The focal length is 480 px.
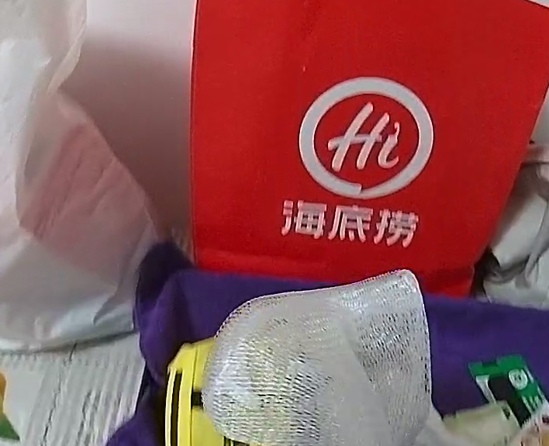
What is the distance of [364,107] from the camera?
288 mm

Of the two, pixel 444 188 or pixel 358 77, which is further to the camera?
pixel 444 188

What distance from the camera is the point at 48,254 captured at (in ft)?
0.87

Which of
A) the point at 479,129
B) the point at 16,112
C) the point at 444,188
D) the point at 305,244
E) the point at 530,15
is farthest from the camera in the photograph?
the point at 305,244

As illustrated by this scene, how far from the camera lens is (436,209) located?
325 millimetres

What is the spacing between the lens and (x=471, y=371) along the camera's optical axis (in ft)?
1.10

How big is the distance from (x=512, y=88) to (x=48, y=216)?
0.29 m

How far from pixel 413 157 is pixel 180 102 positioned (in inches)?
8.30

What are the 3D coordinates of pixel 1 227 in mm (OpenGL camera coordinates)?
(-153, 8, -237)

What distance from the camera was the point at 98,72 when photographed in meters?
0.39

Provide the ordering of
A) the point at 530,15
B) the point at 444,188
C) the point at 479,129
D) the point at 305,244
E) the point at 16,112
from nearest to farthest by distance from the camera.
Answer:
1. the point at 16,112
2. the point at 530,15
3. the point at 479,129
4. the point at 444,188
5. the point at 305,244

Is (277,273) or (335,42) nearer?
(335,42)

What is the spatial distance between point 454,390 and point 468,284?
91 mm

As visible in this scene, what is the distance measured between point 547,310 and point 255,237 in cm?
25.4

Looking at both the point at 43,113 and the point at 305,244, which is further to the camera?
the point at 305,244

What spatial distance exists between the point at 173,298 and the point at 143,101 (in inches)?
7.10

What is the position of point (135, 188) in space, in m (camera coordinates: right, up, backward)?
(-0.102, 0.029, -0.342)

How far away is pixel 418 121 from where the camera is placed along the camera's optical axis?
29.0 cm

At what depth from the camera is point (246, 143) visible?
0.31 m

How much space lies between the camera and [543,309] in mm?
359

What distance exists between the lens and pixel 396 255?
348 millimetres

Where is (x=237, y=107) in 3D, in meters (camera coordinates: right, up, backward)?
(-0.025, 0.073, -0.295)

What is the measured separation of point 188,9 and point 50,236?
21.2 cm
